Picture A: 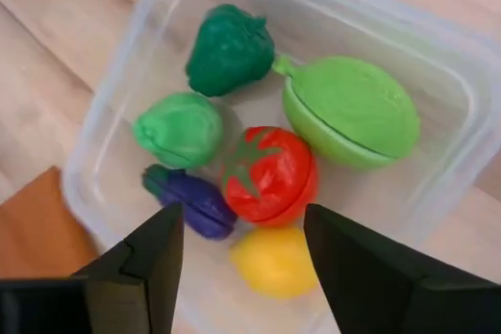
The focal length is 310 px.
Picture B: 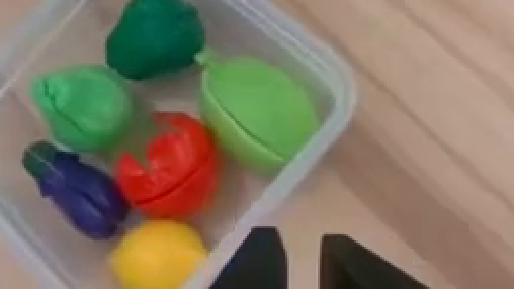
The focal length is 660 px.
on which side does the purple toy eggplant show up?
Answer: left
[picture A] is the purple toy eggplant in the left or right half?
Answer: left
